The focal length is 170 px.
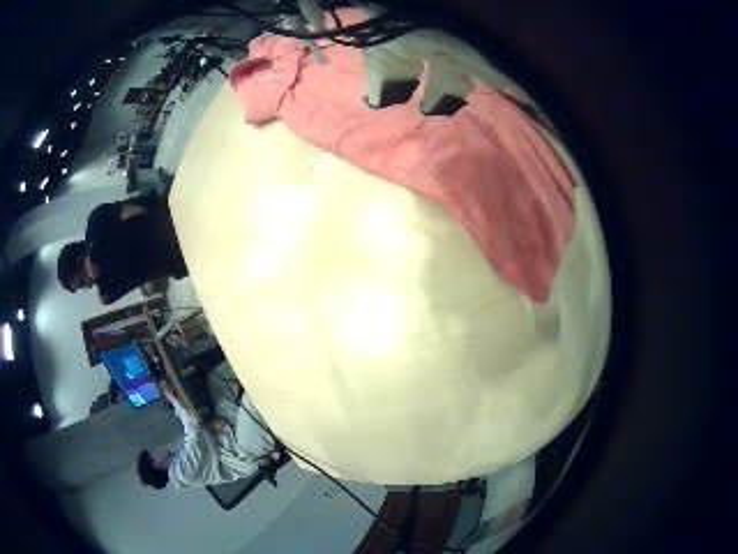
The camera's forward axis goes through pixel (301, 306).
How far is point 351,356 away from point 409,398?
0.069 meters

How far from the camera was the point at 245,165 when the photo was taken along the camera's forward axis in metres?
0.166

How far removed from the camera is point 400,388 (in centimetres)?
13.6

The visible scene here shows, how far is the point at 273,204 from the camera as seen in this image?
161 mm

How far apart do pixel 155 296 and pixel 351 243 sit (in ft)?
13.579

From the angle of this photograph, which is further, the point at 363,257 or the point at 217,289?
the point at 217,289

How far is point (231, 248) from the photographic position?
221 millimetres

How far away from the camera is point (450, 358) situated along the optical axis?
10.4 cm

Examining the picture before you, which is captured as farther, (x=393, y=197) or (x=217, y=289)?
(x=217, y=289)

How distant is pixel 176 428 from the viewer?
1343 mm

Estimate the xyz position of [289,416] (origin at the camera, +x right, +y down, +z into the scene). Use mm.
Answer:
(-20, 182, 256)

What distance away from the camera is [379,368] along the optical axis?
0.471 ft

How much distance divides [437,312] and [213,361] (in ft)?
6.286

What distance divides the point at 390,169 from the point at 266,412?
0.384 m

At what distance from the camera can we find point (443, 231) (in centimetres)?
8.8

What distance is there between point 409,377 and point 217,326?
0.315m

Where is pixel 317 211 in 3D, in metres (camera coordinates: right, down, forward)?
(0.014, -0.083, 0.137)

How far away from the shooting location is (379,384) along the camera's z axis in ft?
0.483

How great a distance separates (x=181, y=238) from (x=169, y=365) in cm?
77.0

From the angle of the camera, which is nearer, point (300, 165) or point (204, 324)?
point (300, 165)

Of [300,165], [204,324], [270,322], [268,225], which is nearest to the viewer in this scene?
[300,165]

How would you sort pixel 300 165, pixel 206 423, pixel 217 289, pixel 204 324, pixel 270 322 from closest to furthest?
pixel 300 165
pixel 270 322
pixel 217 289
pixel 206 423
pixel 204 324

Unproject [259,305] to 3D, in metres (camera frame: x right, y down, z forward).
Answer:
(-0.054, -0.002, 0.217)
